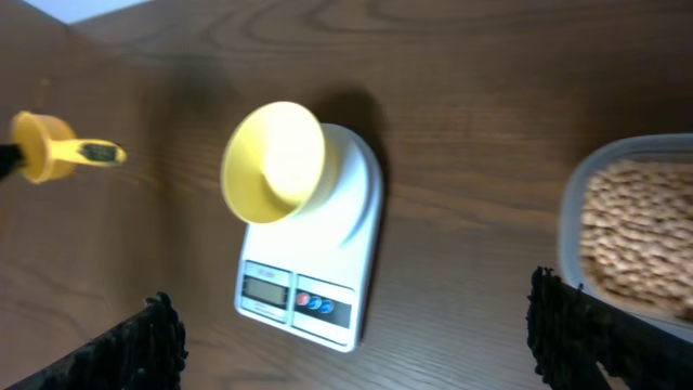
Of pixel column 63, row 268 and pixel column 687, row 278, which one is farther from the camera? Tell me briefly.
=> Pixel column 63, row 268 sits farther back.
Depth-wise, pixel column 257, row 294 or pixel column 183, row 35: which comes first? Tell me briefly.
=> Pixel column 257, row 294, by the look of it.
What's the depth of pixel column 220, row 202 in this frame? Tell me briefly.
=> It's 46 cm away.
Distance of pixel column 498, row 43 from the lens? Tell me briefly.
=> It's 33 cm away.
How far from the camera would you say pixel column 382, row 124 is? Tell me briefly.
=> Maybe 38 cm.
